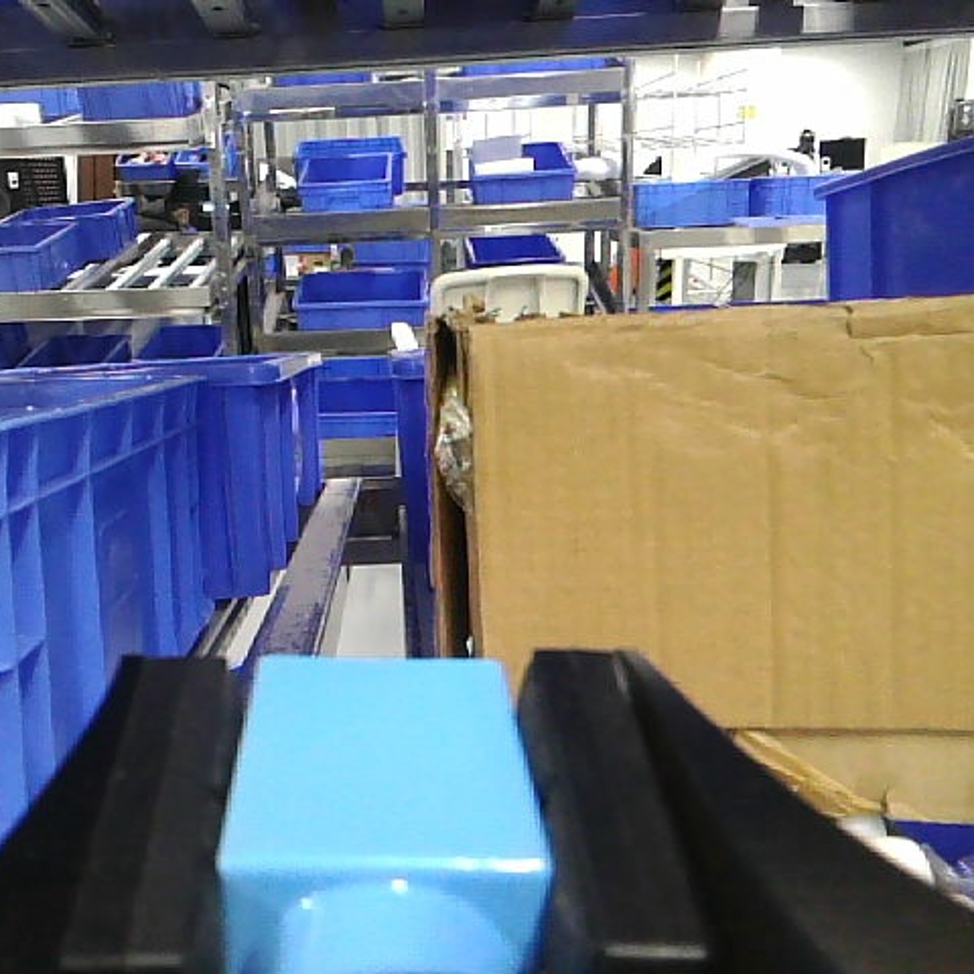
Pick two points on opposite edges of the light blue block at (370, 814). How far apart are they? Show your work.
True size ≈ 2.7 cm
Endpoints: (226, 814), (538, 814)
Apparent size = 538 − 226 = 312 px
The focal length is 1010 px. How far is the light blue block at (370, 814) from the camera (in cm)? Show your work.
Depth = focal length × true size ÷ apparent size = 1010 × 2.7 ÷ 312 = 8.7 cm
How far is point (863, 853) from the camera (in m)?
0.075
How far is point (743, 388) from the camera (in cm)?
35.6
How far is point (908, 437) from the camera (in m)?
0.350
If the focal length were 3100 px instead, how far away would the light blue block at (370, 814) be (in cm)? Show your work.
Depth = focal length × true size ÷ apparent size = 3100 × 2.7 ÷ 312 = 26.8 cm
